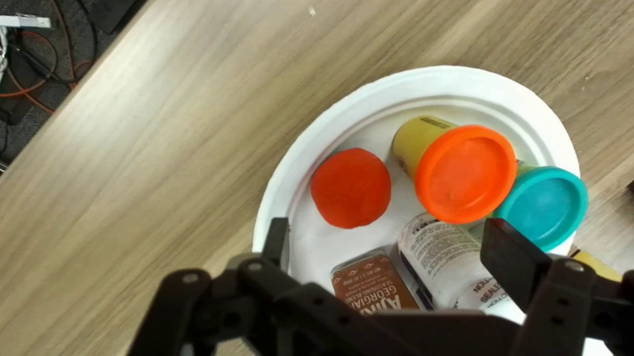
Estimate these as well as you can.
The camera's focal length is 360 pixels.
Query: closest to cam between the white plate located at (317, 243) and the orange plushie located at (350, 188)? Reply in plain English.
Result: Comparing how far the white plate located at (317, 243) and the orange plushie located at (350, 188) are from the camera, the nearer is the orange plushie.
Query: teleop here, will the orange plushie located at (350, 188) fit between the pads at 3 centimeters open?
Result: no
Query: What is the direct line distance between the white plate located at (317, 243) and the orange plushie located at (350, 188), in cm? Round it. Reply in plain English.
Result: The white plate located at (317, 243) and the orange plushie located at (350, 188) are 6 centimeters apart.
